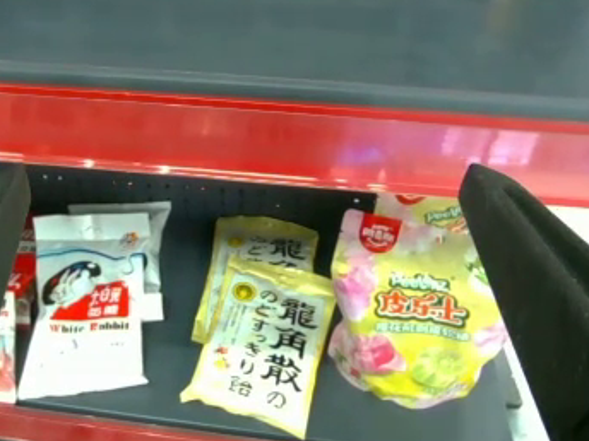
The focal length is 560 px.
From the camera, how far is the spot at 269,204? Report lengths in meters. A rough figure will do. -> 0.76 meters
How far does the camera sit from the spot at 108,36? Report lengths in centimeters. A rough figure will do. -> 29 centimeters
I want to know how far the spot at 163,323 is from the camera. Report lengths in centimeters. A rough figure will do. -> 65 centimeters
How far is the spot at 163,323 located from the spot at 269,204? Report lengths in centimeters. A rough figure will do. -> 22 centimeters
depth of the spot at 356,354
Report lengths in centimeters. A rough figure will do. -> 60 centimeters
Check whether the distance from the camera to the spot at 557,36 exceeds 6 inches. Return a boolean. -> True
